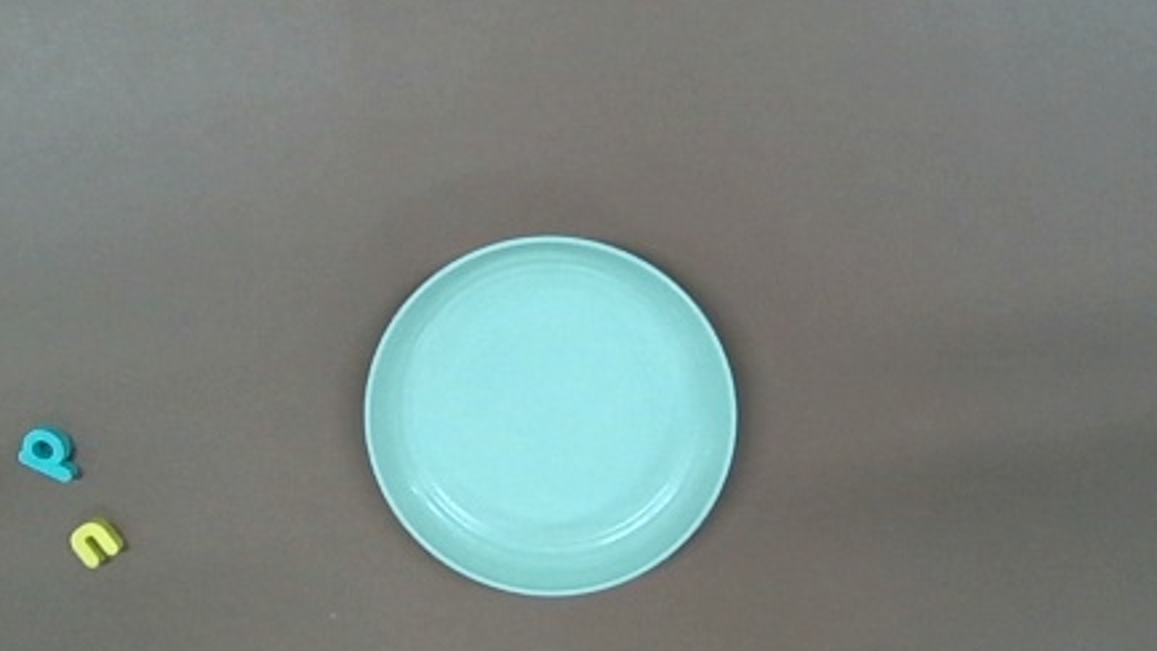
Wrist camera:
Query: The blue plate — how wide is it in reality? Tell me briefly.
Result: That'd be about 7.8 inches.
Query: Camera distance of the blue plate? Tell me briefly.
Result: Its depth is about 22.4 inches.
